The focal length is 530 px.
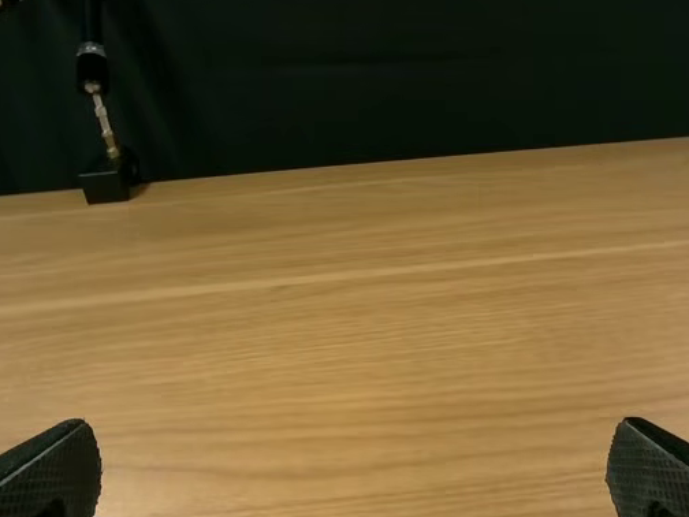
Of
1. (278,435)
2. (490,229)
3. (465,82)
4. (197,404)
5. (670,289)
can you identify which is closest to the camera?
(278,435)

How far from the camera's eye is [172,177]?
0.744 meters

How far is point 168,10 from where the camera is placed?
637 millimetres

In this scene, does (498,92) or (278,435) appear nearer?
(278,435)

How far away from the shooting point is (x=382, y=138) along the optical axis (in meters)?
0.716

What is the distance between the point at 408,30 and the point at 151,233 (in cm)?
39.2

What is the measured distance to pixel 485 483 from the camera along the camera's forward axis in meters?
0.256

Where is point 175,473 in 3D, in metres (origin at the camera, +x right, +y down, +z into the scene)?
(-0.087, 0.112, 0.275)

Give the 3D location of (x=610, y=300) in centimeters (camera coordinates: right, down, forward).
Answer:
(18.8, 2.9, 37.1)

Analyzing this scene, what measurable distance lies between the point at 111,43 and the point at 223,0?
0.498ft

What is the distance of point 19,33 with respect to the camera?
2.057 ft

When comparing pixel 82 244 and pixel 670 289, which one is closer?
pixel 670 289

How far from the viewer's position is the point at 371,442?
28.3cm

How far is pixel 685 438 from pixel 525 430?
0.080 meters

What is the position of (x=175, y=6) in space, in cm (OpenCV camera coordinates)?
(-20.3, -30.4, 63.4)

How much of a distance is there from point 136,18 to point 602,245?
58.2cm

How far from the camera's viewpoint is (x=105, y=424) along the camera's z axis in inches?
12.10

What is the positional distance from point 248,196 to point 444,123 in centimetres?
29.8

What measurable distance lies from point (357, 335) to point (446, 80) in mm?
441

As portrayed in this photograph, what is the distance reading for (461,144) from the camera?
71.9 cm

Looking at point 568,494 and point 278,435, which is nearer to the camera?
point 568,494

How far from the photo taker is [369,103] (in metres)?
0.692

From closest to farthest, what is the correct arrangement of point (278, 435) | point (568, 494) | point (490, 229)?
point (568, 494) → point (278, 435) → point (490, 229)
